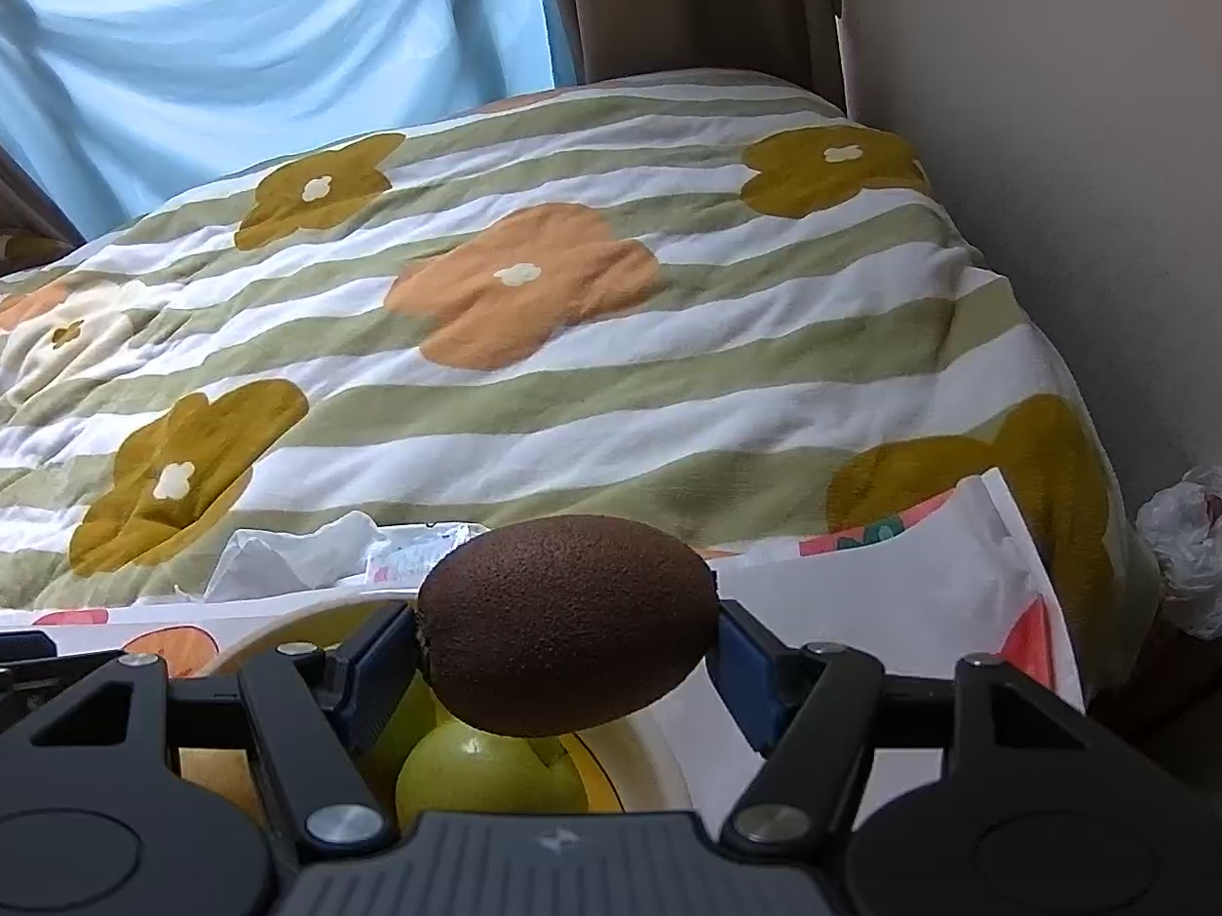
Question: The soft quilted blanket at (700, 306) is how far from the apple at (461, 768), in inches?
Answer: 22.3 inches

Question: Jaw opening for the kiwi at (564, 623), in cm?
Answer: 5.5 centimeters

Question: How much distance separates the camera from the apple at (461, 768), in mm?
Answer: 182 millimeters

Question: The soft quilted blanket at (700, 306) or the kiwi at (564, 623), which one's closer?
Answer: the kiwi

